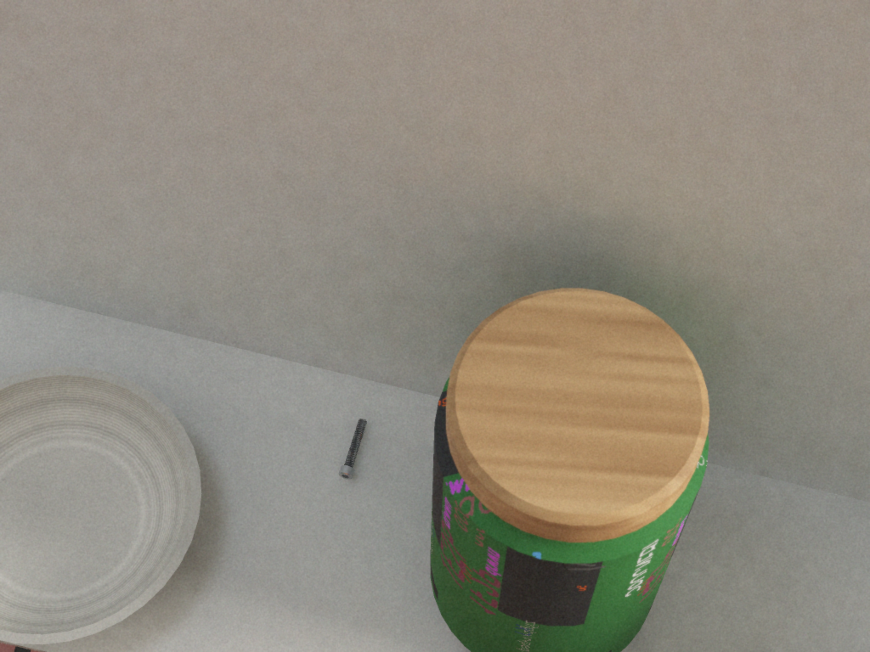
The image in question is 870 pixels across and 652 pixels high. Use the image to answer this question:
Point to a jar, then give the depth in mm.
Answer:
(563, 472), 382 mm

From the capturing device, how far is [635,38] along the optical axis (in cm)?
34.9

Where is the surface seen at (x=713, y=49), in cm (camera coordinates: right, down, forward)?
(5.9, -5.9, 34.5)

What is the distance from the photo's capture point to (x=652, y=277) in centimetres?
43.1

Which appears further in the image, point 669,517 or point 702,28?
point 669,517

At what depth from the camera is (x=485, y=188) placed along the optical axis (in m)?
0.415

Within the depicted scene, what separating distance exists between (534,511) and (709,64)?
4.29 inches

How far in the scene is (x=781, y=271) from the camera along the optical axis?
1.353ft

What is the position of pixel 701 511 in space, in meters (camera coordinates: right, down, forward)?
(0.084, 0.058, 0.512)

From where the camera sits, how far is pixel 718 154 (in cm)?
37.7

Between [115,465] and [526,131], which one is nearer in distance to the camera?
[526,131]

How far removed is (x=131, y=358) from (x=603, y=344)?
19.6 centimetres

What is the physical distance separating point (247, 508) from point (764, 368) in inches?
6.54

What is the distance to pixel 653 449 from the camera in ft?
1.262

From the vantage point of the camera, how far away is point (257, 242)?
471mm

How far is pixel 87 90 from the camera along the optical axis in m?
0.424

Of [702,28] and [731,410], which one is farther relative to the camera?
[731,410]

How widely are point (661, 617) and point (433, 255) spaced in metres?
0.136
